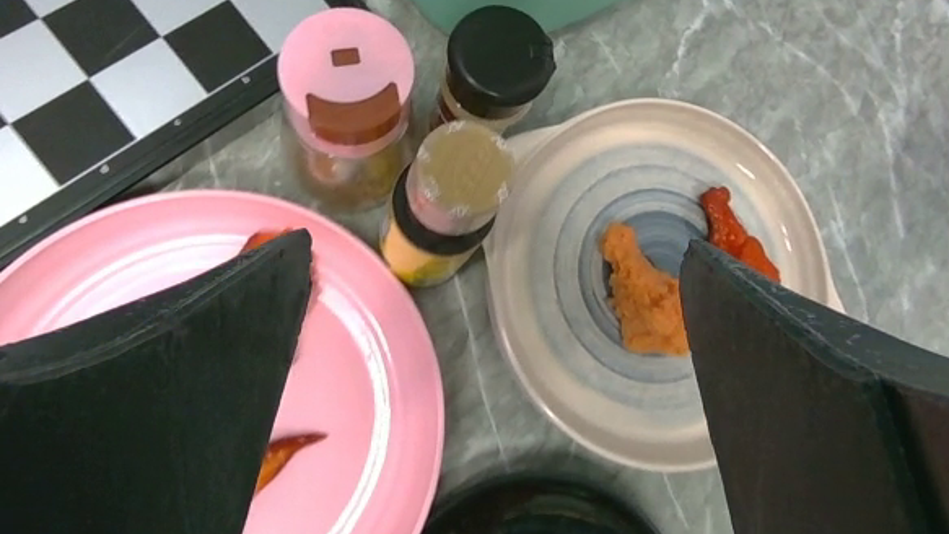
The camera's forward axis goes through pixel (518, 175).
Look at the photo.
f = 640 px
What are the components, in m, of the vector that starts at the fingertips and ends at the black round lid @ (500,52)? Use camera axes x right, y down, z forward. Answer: [-0.001, -0.063, 0.089]
